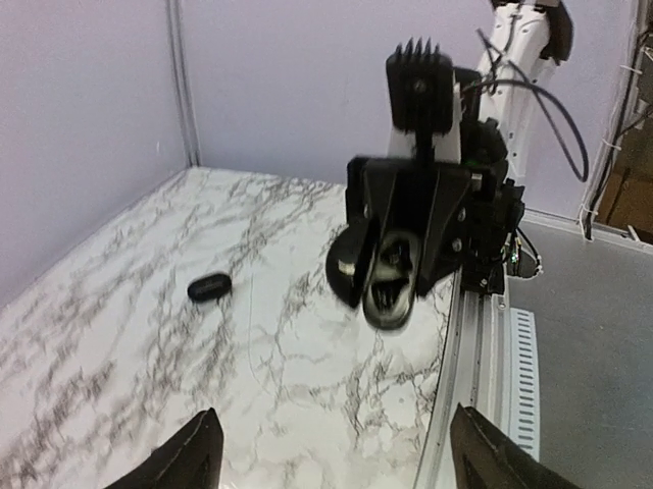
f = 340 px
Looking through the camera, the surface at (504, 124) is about 31.5 cm away.
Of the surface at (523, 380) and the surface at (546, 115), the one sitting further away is the surface at (546, 115).
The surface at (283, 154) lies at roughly 82.9 cm from the camera.
